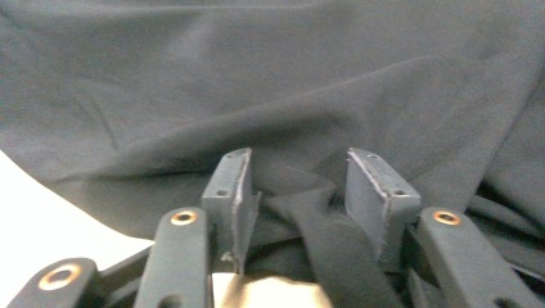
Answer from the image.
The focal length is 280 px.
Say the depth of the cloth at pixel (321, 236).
Around 3.4 in

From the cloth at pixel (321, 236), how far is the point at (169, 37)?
Around 5.6 in

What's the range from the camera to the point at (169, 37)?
Around 6.4 in

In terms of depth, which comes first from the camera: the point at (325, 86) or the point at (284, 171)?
The point at (284, 171)

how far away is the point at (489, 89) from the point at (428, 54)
Around 1.5 in

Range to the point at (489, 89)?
Around 5.3 in

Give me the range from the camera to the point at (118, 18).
Around 6.3 in

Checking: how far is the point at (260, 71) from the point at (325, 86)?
Around 1.4 in

